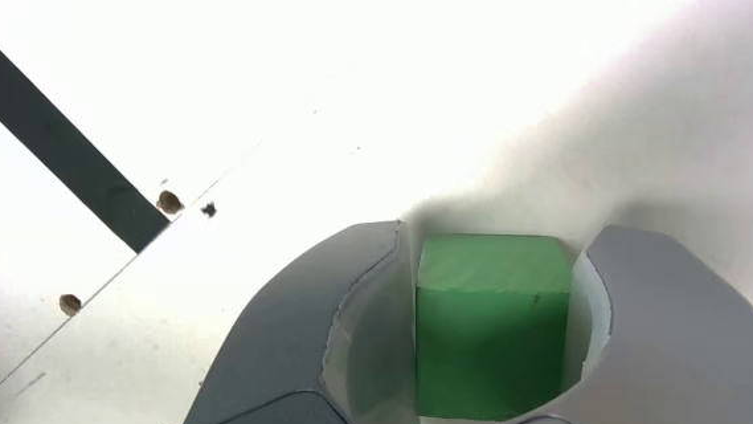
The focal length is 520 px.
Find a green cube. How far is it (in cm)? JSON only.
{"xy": [491, 329], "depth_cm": 12.2}
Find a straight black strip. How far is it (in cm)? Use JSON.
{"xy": [73, 155], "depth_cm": 17.2}
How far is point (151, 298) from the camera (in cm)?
19.1
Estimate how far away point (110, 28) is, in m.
0.154
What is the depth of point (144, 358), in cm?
20.3
